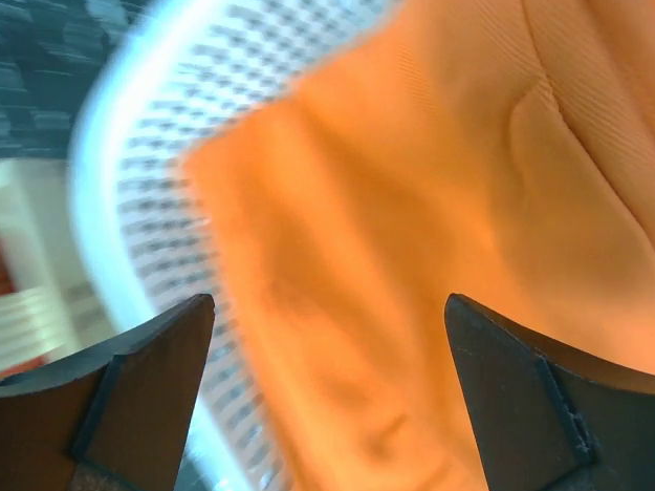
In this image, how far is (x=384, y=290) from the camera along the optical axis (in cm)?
19.9

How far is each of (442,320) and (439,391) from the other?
3.5 cm

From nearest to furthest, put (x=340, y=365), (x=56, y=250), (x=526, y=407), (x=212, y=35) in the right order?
(x=526, y=407), (x=212, y=35), (x=340, y=365), (x=56, y=250)

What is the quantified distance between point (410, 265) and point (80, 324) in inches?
9.95

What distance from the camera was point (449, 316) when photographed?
14.6 centimetres

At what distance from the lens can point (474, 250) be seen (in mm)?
198

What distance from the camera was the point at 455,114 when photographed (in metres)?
0.192

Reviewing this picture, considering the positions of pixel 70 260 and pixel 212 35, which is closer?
pixel 212 35

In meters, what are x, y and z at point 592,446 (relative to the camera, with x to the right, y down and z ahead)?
(0.043, 0.033, 0.065)

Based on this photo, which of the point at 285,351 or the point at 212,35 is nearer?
the point at 212,35

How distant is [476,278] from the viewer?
197 millimetres

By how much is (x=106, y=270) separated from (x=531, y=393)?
0.196 metres

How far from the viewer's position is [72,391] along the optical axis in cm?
7.0

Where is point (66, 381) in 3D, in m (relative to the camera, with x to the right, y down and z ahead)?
(-0.047, 0.024, 0.073)

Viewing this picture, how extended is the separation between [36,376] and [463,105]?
0.613 ft

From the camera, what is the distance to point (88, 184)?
0.666ft

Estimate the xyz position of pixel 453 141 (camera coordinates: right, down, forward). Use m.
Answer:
(0.060, -0.049, 0.194)

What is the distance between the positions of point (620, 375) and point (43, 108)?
402mm

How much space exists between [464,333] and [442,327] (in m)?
0.070

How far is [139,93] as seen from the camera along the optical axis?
0.185 m

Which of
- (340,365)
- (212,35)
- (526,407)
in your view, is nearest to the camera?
(526,407)

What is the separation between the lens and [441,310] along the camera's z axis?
0.646ft

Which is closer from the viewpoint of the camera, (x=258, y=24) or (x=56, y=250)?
(x=258, y=24)
